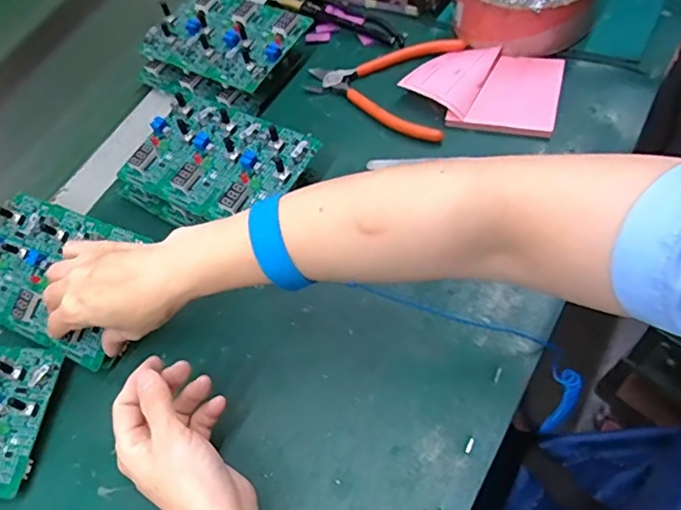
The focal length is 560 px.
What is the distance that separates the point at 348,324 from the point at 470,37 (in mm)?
302

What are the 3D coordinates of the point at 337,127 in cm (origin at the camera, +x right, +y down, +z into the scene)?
(-0.4, -11.8, 52.7)

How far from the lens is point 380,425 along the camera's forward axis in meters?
0.37

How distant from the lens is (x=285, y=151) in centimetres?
46.2

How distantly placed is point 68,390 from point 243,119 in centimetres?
26.3

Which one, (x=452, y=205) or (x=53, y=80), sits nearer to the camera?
(x=452, y=205)

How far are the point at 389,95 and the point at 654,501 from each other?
37.2 centimetres

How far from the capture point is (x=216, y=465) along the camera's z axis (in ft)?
0.97

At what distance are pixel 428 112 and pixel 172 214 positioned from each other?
0.24 m

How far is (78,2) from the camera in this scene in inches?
27.79

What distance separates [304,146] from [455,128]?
0.14 meters

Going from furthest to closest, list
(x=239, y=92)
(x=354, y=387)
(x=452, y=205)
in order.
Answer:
(x=239, y=92)
(x=354, y=387)
(x=452, y=205)

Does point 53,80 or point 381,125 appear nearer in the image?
point 381,125

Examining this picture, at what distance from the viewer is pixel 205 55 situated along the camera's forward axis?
21.02 inches

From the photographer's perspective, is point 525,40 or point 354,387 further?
point 525,40

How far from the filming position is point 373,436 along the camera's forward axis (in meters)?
0.37

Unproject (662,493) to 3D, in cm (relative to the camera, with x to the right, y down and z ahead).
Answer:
(14.9, 11.2, 27.7)

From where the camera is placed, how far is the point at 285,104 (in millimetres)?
548

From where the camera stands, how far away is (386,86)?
0.53 m

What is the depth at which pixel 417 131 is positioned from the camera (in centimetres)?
50.0

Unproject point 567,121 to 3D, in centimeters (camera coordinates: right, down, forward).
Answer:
(18.6, -11.1, 49.7)

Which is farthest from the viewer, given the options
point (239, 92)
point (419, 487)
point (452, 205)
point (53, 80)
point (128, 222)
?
point (53, 80)

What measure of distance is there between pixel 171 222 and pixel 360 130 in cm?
19.0
